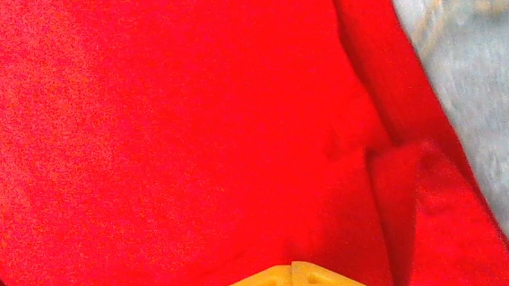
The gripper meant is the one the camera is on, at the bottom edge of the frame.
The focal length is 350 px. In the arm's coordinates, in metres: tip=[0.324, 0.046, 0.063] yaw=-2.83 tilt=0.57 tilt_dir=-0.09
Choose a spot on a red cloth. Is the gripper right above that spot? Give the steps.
Red cloth: pixel (180, 95)
Going straight down, the gripper lands at: (343, 228)
Gap right in the image: about -0.082 m
Gap up in the image: about 0.044 m
Image right, in the arm's axes = (cos(yaw), sin(yaw)) = (cos(-2.83), sin(-2.83)) = (-0.952, -0.307)
Image up, in the arm's axes = (-sin(yaw), cos(yaw)) = (0.307, -0.952)
Move = gap right * image right + gap up * image up = -0.082 * (-0.952, -0.307) + 0.044 * (0.307, -0.952) = (0.092, -0.017) m
Target = tip + move = (0.324, 0.046) + (0.092, -0.017) = (0.416, 0.029) m
Distance to move = sqrt(0.092^2 + (-0.017)^2) = 0.094 m
Lined up (within 0.02 m)? 0.094 >= 0.02, so no
